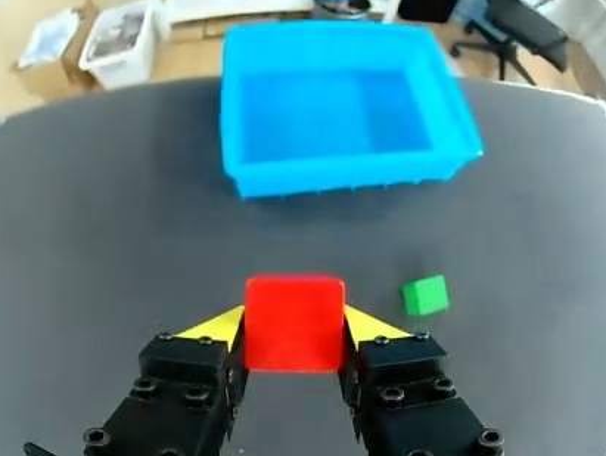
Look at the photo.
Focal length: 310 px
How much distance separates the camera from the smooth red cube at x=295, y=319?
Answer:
Around 0.106 metres.
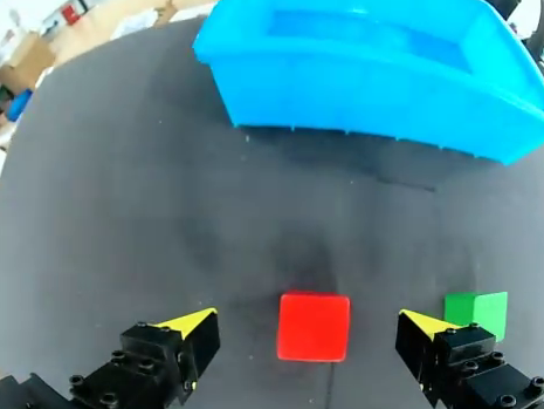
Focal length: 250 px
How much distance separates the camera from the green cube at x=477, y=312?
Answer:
Around 0.085 metres.
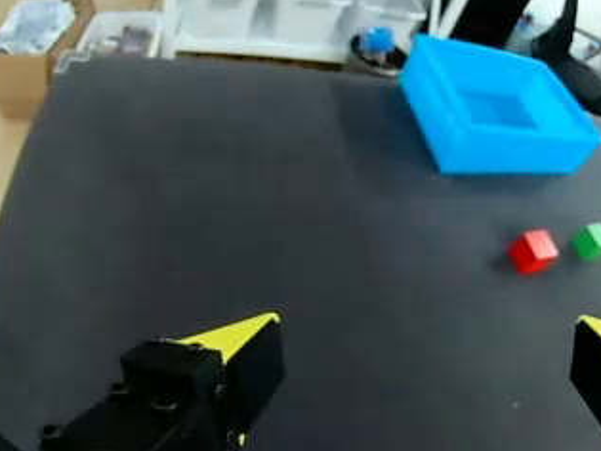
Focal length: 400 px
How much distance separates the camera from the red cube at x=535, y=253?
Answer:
Around 0.320 metres.
